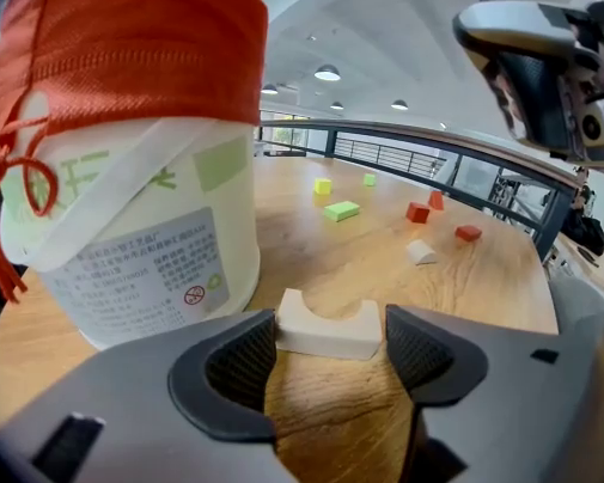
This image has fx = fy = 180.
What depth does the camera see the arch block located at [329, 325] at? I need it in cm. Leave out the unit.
9.6
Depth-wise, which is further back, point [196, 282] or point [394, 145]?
point [394, 145]
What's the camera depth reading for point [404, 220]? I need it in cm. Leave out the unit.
29.5
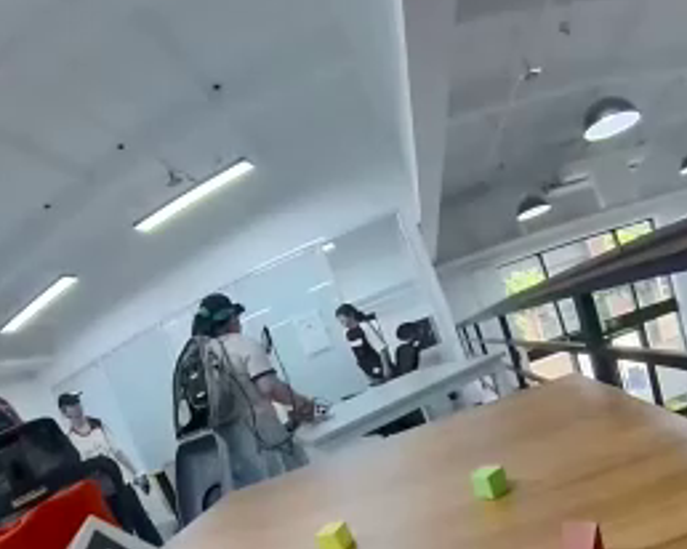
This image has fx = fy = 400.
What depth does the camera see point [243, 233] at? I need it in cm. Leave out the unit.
475.1
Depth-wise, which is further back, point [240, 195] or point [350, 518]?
point [240, 195]
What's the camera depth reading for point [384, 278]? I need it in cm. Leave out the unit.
489.1
